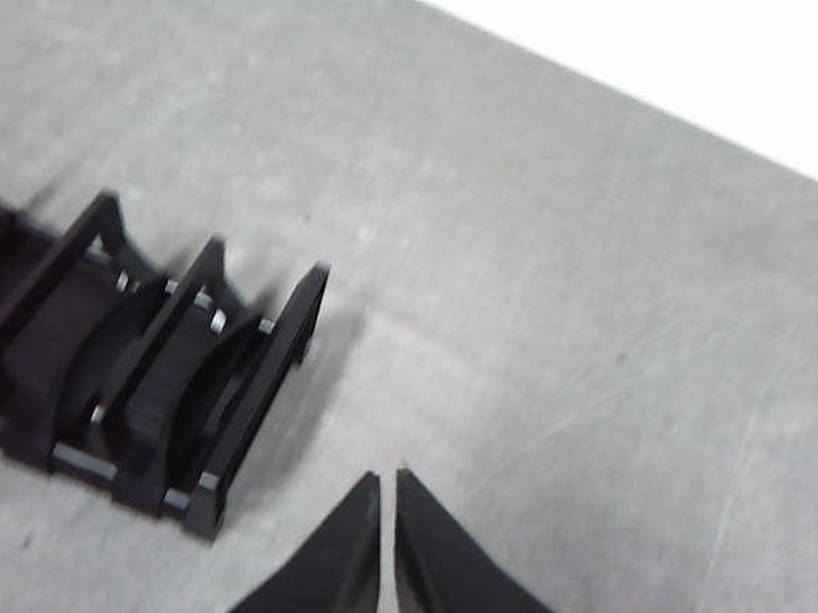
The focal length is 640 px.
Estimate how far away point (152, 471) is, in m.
0.288
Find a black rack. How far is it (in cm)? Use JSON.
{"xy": [123, 406], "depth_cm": 25.9}
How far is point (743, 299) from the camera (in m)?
0.480
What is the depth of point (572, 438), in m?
0.381
